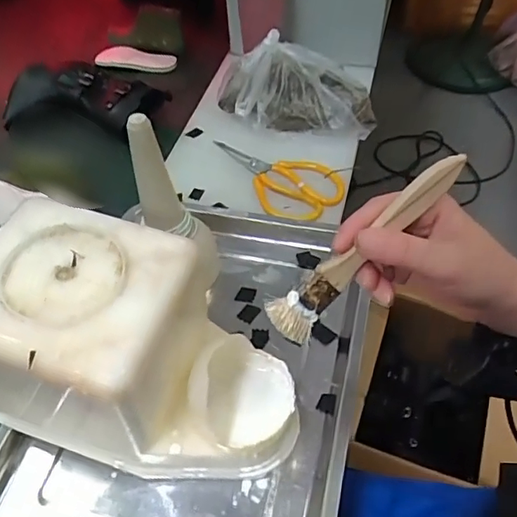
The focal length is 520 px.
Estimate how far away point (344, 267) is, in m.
0.29
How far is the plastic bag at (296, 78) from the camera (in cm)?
70.5
